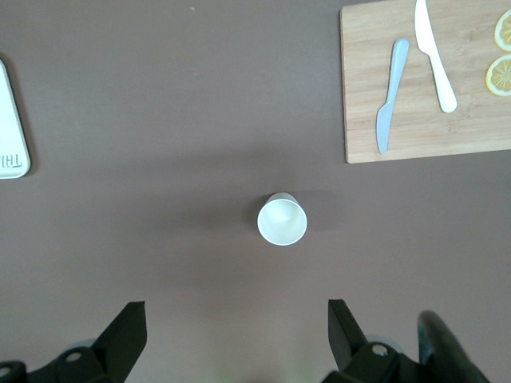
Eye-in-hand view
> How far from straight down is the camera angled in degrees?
roughly 14 deg
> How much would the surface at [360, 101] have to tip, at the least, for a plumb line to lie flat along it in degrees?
roughly 88 deg
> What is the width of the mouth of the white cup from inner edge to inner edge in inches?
roughly 2.7 inches
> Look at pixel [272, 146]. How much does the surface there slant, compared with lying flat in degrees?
roughly 0 deg
